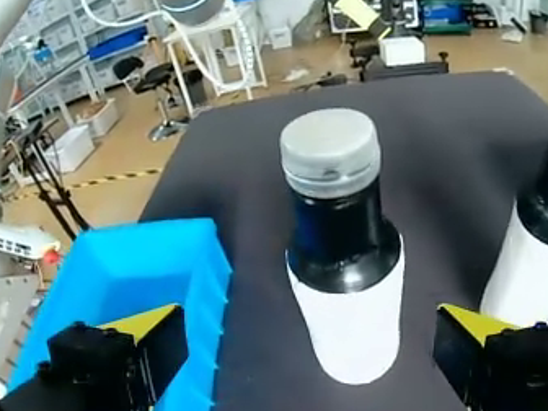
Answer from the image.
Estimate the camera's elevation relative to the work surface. 26.4 cm
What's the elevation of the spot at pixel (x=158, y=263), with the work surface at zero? 2.6 cm
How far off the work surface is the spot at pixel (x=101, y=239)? 6.3 cm
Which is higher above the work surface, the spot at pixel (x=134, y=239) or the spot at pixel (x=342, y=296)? The spot at pixel (x=342, y=296)
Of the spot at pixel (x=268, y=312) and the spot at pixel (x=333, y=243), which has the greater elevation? The spot at pixel (x=333, y=243)
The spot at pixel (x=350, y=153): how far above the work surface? 19.4 cm
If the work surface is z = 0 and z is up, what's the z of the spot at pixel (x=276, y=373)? 0.0 cm
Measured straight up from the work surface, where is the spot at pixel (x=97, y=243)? 5.9 cm
